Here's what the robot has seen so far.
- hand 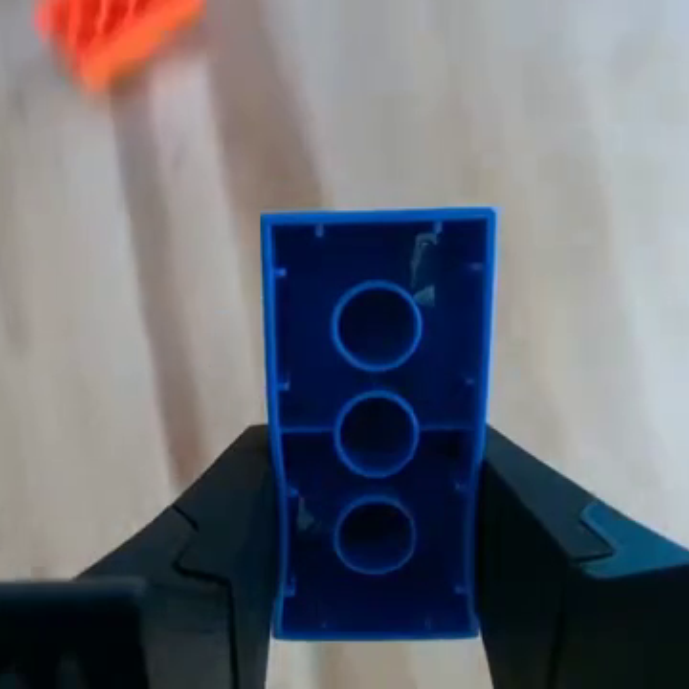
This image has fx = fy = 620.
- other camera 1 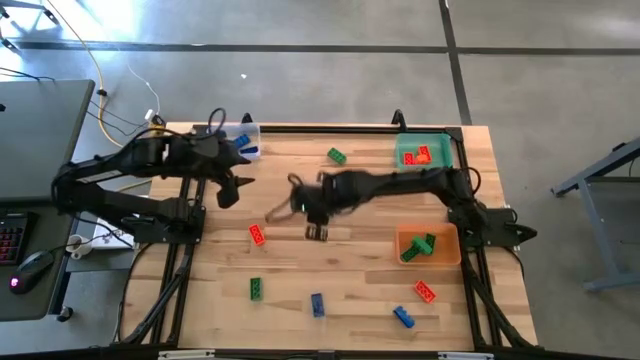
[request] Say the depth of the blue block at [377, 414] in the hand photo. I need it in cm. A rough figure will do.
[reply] 9 cm
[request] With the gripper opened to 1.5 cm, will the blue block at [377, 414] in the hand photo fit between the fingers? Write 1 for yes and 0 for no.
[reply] 0
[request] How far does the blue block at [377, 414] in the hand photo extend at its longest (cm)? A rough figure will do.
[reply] 6 cm
